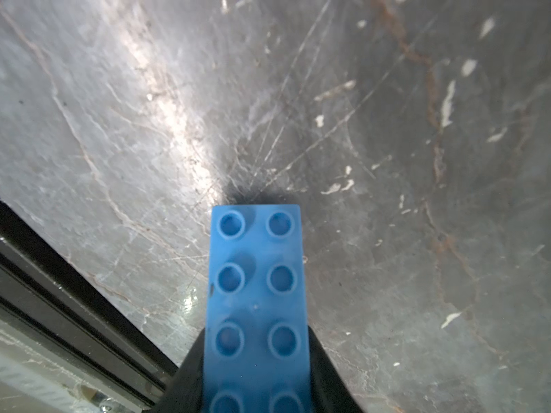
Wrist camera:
Does the black rail near (21, 272) lie beyond 20 centimetres of the camera? (yes/no) no
How far back from point (140, 87) is point (207, 268) along the optical axis? approximately 4.4 centimetres
Need the farther of point (167, 370) and point (238, 63) from the camera. point (167, 370)
